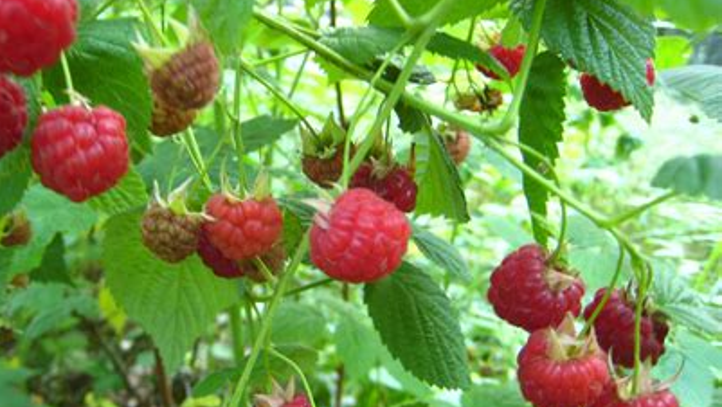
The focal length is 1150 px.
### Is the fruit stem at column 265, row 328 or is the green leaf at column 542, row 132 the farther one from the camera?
The green leaf.

